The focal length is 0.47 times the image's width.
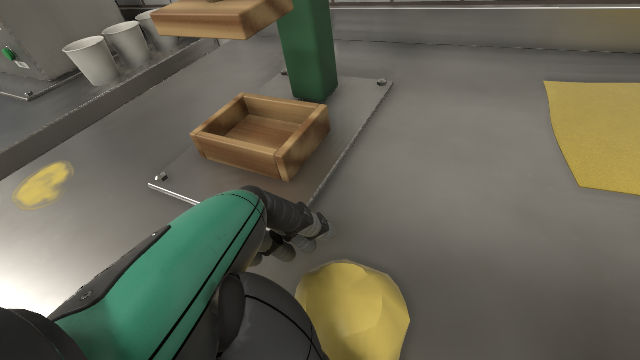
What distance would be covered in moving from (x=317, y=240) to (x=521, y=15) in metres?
0.457

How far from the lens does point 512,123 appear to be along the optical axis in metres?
0.358

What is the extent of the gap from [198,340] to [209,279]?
0.016 meters

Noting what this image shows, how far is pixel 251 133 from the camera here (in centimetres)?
39.0

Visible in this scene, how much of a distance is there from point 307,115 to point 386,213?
0.159 metres

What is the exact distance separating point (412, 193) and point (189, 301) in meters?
0.258

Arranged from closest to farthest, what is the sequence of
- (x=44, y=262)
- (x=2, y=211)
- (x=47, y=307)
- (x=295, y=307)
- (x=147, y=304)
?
(x=147, y=304), (x=295, y=307), (x=47, y=307), (x=44, y=262), (x=2, y=211)

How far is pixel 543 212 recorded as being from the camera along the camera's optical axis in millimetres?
267

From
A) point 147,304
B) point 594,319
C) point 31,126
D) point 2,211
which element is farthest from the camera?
point 31,126

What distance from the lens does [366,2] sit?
22.26 inches

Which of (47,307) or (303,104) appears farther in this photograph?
(303,104)

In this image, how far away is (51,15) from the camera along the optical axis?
636 millimetres

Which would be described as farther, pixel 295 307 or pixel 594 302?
pixel 594 302

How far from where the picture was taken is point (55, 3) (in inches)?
25.09

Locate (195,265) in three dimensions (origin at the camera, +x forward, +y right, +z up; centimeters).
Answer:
(8.7, -3.5, -2.4)

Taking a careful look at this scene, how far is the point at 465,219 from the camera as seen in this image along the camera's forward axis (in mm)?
273

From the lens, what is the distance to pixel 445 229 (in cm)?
26.9

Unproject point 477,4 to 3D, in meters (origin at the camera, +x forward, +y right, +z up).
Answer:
(0.489, 0.249, 0.277)

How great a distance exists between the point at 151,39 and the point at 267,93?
43.0cm

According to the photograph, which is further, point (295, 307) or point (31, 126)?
point (31, 126)

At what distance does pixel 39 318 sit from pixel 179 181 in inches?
12.41

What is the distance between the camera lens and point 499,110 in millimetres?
379

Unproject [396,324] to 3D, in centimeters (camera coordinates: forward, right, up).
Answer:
(17.5, 4.3, -8.2)
